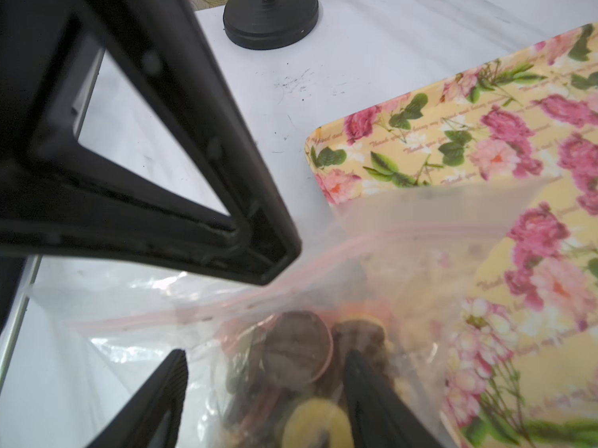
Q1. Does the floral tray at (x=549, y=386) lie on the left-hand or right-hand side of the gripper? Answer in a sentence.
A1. Compared with the jaws, the floral tray is off to the right.

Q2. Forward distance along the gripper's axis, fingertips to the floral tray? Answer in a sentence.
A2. Only counting the approach direction, the floral tray is forward of the fingertip plane by 2.5 centimeters.

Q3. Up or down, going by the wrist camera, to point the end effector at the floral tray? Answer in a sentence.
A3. To line up on the floral tray, the camera view shows the gripper should go down.

